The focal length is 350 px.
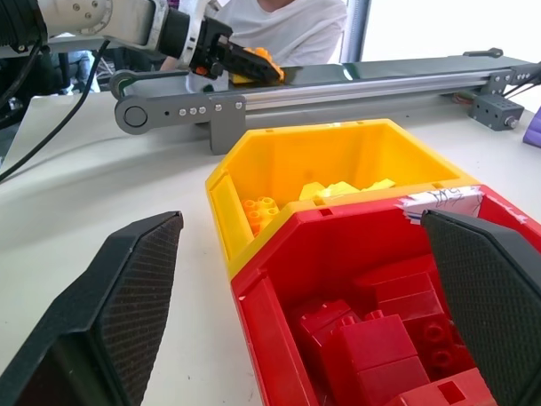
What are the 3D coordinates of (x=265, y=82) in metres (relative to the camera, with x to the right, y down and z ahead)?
(-0.006, -0.151, 0.440)

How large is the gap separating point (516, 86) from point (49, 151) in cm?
72.0

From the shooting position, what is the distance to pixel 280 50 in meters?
0.940

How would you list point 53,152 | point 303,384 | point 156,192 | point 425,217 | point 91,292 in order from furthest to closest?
point 53,152
point 156,192
point 303,384
point 425,217
point 91,292

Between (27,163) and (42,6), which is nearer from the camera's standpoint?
(42,6)

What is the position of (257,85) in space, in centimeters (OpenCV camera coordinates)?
(-1.6, -14.4, 43.1)

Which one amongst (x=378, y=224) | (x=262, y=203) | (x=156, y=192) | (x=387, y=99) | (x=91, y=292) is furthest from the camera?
(x=387, y=99)

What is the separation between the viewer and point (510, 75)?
0.573m

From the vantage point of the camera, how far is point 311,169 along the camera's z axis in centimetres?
31.1

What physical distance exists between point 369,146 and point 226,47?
0.676ft

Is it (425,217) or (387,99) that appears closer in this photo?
(425,217)

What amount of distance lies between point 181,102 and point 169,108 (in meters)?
0.015

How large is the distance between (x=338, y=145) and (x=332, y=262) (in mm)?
137

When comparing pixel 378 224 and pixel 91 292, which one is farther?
pixel 378 224

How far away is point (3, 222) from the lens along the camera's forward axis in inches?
12.04

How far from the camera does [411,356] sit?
147mm

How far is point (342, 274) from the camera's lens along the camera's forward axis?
0.215 metres

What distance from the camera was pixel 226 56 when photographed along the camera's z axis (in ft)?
1.326

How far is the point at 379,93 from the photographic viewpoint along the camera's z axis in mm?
488

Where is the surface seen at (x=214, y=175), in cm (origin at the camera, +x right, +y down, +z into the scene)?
(-4.7, -2.3, 29.7)

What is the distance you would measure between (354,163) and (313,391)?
0.719ft

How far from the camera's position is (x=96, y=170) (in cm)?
38.8

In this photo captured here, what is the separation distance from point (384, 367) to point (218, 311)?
0.117 metres
